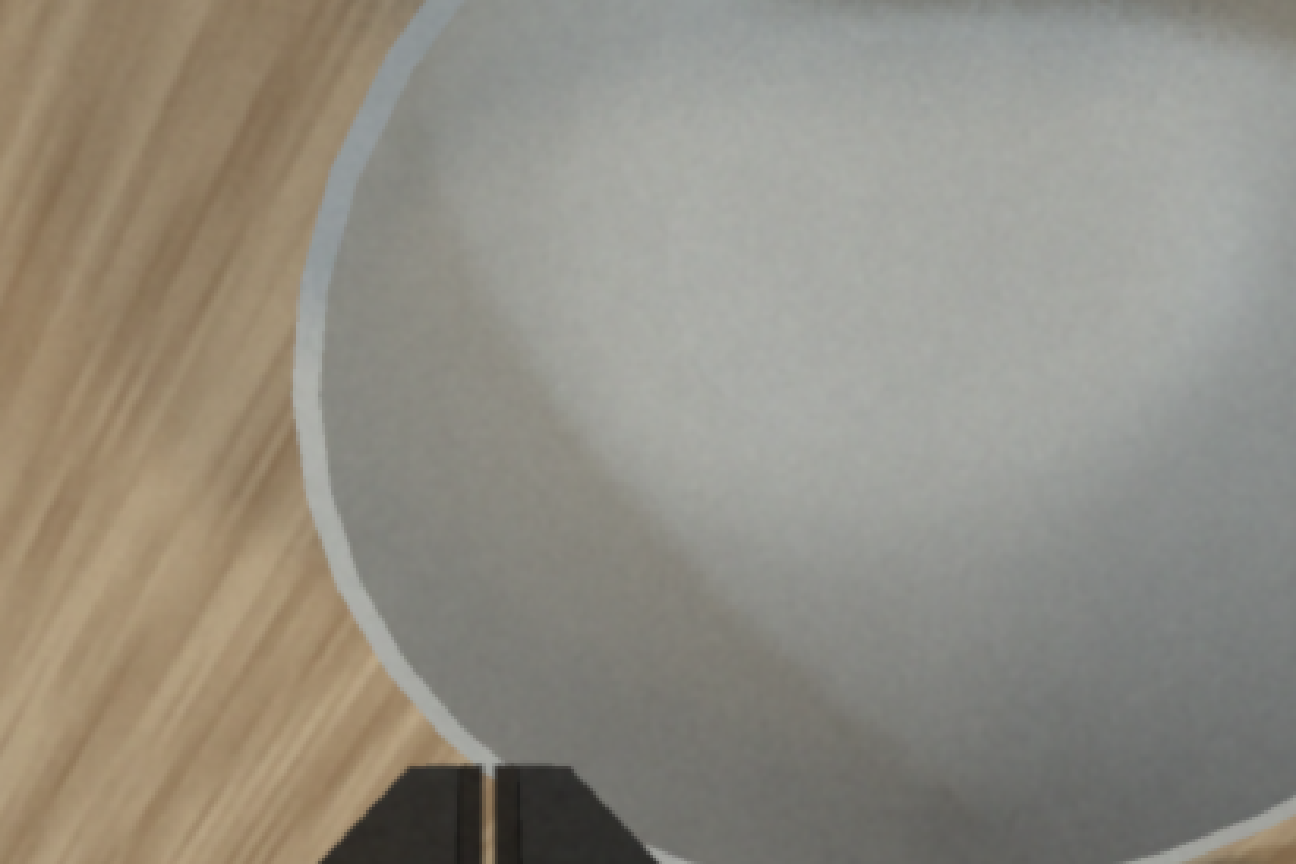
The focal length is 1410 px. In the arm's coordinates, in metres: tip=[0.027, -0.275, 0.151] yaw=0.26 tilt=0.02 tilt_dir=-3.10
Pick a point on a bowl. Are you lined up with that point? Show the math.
Bowl: pixel (947, 285)
Where the gripper would land: (501, 300)
Offset right in the picture ≈ 0.064 m
Offset up in the picture ≈ -0.003 m
Picture right, in the arm's axes = (cos(yaw), sin(yaw)) = (cos(0.26), sin(0.26)) = (0.966, 0.257)
Picture up, in the arm's axes = (-sin(yaw), cos(yaw)) = (-0.257, 0.966)
Move = offset right × picture right + offset up × picture up = 0.064 × (0.966, 0.257) + (-0.003) × (-0.257, 0.966) = (0.063, 0.014) m
Target = tip + move = (0.027, -0.275) + (0.063, 0.014) = (0.090, -0.261) m
Distance to move = √(0.063² + 0.014²) = 0.065 m
Lined up (within 0.02 m)? 0.065 ≥ 0.02, so no
